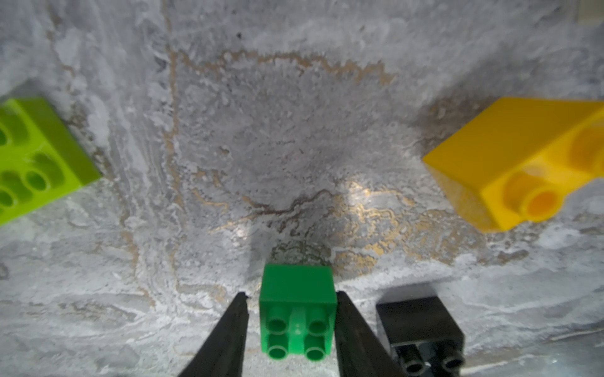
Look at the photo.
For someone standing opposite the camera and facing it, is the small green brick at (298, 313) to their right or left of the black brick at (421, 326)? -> right
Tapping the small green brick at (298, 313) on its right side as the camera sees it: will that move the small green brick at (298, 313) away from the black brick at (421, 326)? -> yes
